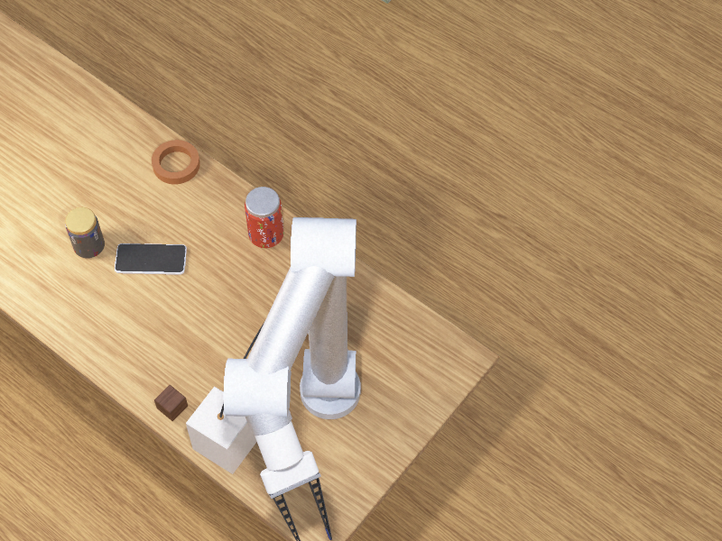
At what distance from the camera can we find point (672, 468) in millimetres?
3448

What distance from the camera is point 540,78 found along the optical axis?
13.497ft

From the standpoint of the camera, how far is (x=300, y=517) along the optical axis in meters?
2.61

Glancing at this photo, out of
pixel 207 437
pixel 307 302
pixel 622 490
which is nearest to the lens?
pixel 307 302

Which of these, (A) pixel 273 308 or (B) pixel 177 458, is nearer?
(A) pixel 273 308

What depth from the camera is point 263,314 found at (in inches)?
112.07

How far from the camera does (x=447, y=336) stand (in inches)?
111.06

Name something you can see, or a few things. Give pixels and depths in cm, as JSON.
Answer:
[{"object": "jar", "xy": [263, 217], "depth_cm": 282.3}]

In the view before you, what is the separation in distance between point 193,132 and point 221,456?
1634 millimetres

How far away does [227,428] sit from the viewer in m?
2.56

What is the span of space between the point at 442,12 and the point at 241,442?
2110 millimetres

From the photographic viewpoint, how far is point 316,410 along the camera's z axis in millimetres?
2695

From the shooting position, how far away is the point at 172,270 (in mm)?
2893

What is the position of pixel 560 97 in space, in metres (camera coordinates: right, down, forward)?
(0.634, -0.548, 4.076)

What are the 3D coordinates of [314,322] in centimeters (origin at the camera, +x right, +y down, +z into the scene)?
(-8.6, 9.6, 237.8)

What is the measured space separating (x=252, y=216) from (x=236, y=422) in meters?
0.50

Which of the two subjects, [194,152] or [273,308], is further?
[194,152]

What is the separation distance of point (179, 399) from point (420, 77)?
177.2 centimetres
